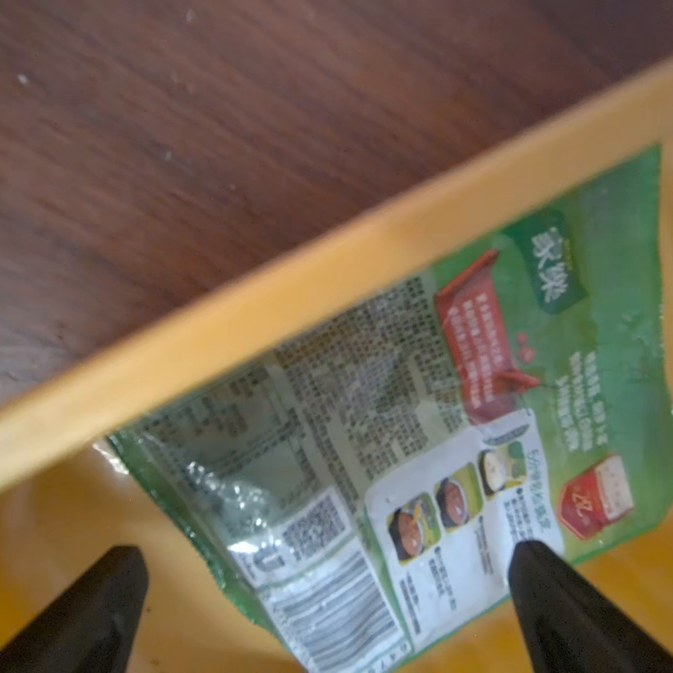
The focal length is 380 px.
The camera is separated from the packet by 11.1 centimeters.
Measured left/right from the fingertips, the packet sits 4.4 centimeters to the right.
